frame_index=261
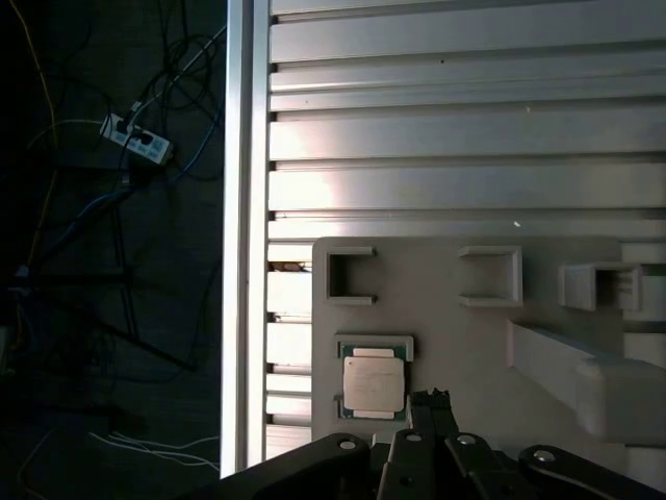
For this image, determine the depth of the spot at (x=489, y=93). Approximately 29.9 centimetres
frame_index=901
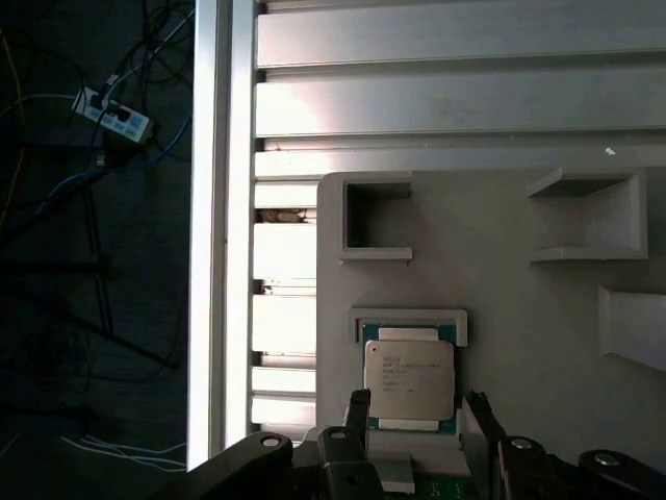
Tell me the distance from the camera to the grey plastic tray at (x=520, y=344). Approximately 20.5 centimetres
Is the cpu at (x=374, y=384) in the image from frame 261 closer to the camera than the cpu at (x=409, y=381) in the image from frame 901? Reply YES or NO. NO
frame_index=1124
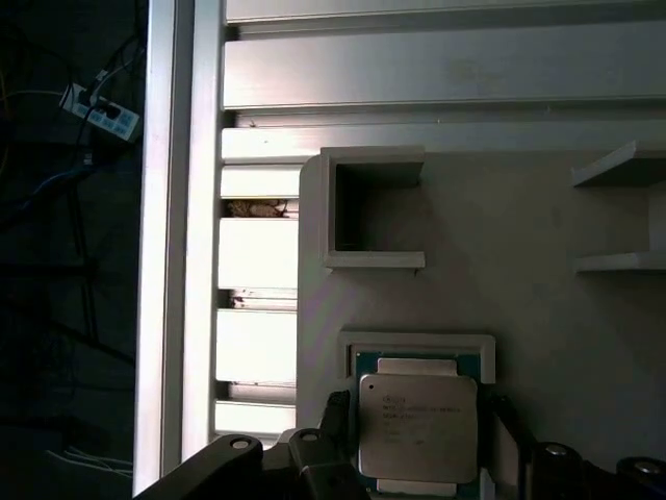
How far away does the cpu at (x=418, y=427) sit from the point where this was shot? Approximately 14.7 centimetres
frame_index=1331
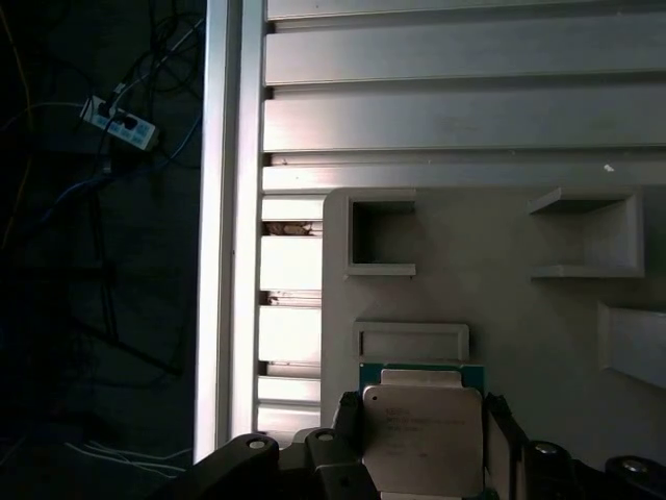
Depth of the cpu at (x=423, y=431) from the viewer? Approximately 14.6 centimetres
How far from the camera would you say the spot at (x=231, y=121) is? Approximately 24.3 centimetres
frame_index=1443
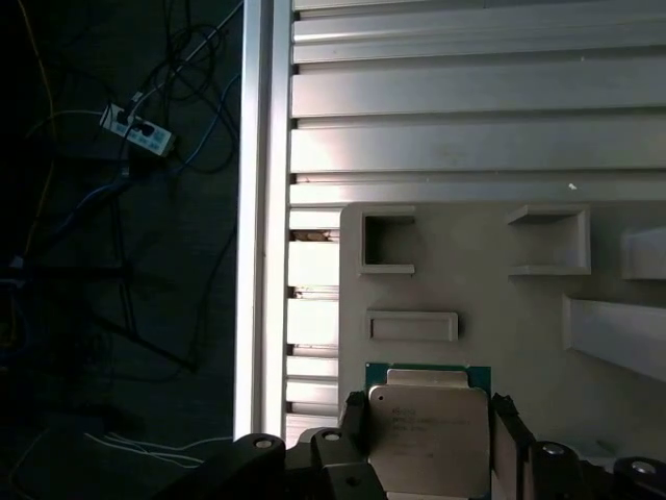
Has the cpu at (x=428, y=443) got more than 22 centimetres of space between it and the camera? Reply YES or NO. NO
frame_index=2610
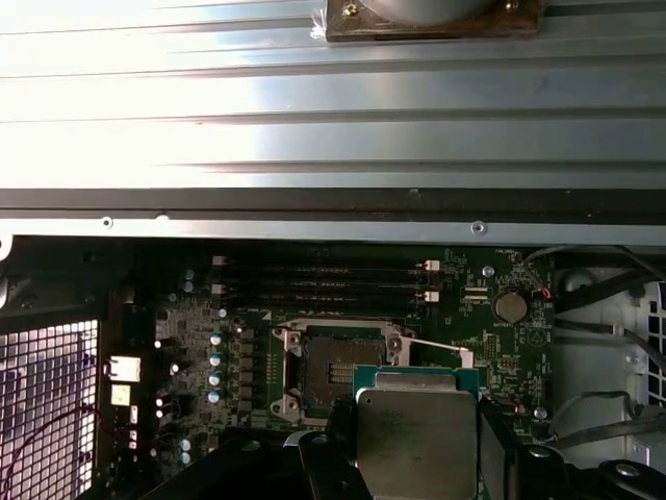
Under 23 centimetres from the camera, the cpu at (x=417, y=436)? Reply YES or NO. YES
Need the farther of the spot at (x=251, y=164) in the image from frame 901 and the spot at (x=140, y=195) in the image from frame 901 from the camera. The spot at (x=140, y=195) in the image from frame 901
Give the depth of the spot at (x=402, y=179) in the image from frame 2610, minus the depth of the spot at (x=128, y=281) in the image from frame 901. -80.0 centimetres
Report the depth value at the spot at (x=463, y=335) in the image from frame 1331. Approximately 20.1 centimetres
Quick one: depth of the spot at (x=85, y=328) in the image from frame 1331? Approximately 100.2 centimetres
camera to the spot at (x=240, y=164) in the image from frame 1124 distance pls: Approximately 18.2 centimetres
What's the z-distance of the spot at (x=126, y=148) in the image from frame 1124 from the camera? Approximately 105.7 centimetres
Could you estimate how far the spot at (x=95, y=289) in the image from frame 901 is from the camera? Approximately 111.7 centimetres
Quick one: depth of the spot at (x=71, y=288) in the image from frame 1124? Approximately 106.8 centimetres
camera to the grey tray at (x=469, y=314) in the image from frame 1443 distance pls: Approximately 26.3 centimetres
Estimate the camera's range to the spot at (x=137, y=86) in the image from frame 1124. Approximately 106.0 centimetres
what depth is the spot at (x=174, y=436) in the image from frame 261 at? Approximately 119.3 centimetres
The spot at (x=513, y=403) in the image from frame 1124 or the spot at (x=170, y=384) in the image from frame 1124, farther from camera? The spot at (x=170, y=384) in the image from frame 1124
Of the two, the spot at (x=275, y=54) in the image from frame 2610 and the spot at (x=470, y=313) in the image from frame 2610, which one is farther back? The spot at (x=275, y=54) in the image from frame 2610
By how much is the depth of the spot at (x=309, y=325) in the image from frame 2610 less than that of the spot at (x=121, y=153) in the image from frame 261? 90.7 centimetres
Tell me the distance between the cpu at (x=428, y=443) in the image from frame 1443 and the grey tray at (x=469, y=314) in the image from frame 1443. Approximately 13.2 centimetres
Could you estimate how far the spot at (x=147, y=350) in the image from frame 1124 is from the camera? Approximately 18.1 centimetres
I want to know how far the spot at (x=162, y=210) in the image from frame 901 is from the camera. Approximately 109.7 centimetres
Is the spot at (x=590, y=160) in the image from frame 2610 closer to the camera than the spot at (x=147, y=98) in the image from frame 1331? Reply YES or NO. YES
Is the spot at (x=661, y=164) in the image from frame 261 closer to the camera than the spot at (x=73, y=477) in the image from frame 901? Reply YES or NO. YES
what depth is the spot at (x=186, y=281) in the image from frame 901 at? Approximately 108.5 centimetres
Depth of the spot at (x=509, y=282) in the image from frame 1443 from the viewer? Approximately 26.0 centimetres
